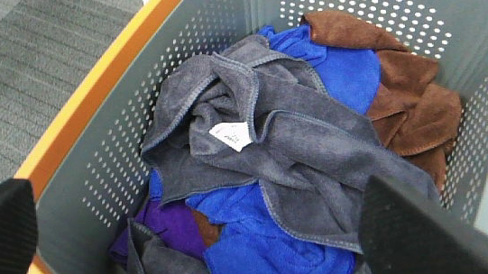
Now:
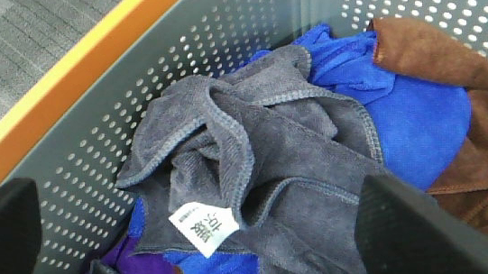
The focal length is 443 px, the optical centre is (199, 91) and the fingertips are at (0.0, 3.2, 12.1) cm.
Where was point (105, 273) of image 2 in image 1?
[138, 229]
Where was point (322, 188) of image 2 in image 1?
[296, 116]
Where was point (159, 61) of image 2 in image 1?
[160, 59]
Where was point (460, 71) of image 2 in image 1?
[367, 38]
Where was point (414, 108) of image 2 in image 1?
[343, 67]
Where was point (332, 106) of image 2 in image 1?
[290, 69]
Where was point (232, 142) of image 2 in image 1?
[242, 76]
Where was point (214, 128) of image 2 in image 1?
[227, 72]
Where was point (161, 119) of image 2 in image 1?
[179, 85]
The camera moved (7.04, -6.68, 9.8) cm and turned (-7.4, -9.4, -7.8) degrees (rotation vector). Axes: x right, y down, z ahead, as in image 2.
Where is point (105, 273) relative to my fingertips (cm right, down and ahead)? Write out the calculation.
In image 1: (138, 229)
Lens distortion: small
Without the rotation = (138, 229) rotated by (7.4, 9.4, 7.8) degrees = (198, 163)
Disparity in y = 163 - 273 = -110 px
Pixels from centre = 163 - 91 = 72 px
Depth = (focal length · move down - pixels from centre · move ahead) / disparity = (443 · (-6.68) - 72 · 9.8) / (-110) = (-2959.24 - 705.6) / (-110) = -3664.84 / (-110) = 33.3 cm
Right of the camera = (x - centre x) · depth / focal length = (105 - 199) · 33.3 / 443 = -7.1 cm
Down from the camera = (y - centre y) · depth / focal length = (273 - 91) · 33.3 / 443 = 13.7 cm
From the fingertips = (right, down, depth) - fingertips = (-7.1, 13.7, 33.3) - (0.0, 3.2, 12.1) = (-7.1, 10.5, 21.2) cm
Between the fingers? no
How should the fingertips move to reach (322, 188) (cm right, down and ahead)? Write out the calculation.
In image 1: (296, 116)
Lens distortion: small
Without the rotation = (296, 116) rotated by (7.4, 9.4, 7.8) degrees = (375, 77)
Disparity in y = 77 - 188 = -111 px
Pixels from centre = 77 - 91 = -14 px
Depth = (focal length · move down - pixels from centre · move ahead) / disparity = (443 · (-6.68) - (-14) · 9.8) / (-111) = (-2959.24 - (-137.2)) / (-111) = -2822.04 / (-111) = 25.4 cm
Right of the camera = (x - centre x) · depth / focal length = (322 - 199) · 25.4 / 443 = 7.1 cm
Down from the camera = (y - centre y) · depth / focal length = (188 - 91) · 25.4 / 443 = 5.6 cm
From the fingertips = (right, down, depth) - fingertips = (7.1, 5.6, 25.4) - (0.0, 3.2, 12.1) = (7.1, 2.4, 13.3) cm
Between the fingers? no
